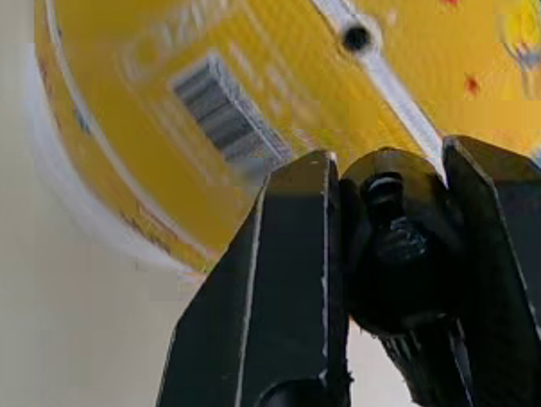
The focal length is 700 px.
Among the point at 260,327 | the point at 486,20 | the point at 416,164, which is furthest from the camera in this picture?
the point at 486,20

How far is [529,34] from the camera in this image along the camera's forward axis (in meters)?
0.13

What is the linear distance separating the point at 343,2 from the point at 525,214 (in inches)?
2.42

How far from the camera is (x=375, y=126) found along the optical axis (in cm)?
12.4

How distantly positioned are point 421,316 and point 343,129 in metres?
0.05

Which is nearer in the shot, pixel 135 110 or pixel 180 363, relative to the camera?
pixel 180 363

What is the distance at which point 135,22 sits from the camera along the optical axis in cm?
13.0

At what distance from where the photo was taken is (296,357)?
62mm

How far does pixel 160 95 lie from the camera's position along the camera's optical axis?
133mm

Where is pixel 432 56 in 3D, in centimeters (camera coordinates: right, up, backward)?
(2.9, 2.6, -12.3)

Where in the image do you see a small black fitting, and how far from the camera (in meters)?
[393, 239], 0.081 meters

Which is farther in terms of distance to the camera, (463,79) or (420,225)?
(463,79)

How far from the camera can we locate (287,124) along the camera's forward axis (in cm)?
12.7

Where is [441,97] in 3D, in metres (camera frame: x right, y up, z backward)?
(0.031, 0.019, -0.124)

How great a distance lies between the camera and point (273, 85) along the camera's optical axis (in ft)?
0.41

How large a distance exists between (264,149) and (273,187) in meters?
0.05

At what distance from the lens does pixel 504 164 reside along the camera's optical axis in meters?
0.08

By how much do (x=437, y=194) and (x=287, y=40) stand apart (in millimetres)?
47
